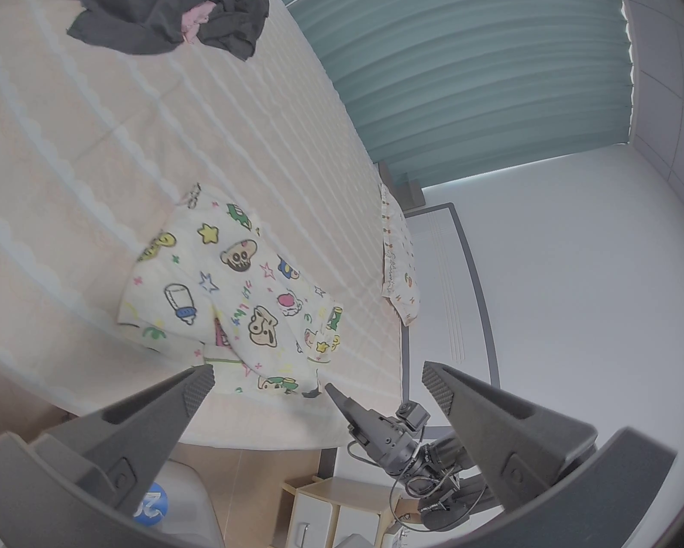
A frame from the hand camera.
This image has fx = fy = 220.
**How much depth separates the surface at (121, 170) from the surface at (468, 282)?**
41.8 inches

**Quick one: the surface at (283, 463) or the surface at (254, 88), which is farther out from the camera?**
the surface at (283, 463)

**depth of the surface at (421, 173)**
68.3 inches

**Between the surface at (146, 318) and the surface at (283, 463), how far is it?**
40.8 inches

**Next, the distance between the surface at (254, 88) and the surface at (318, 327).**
19.7 inches

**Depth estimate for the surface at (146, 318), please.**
5.8 inches

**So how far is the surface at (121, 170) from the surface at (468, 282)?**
56.2 inches

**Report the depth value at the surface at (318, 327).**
14.3 inches

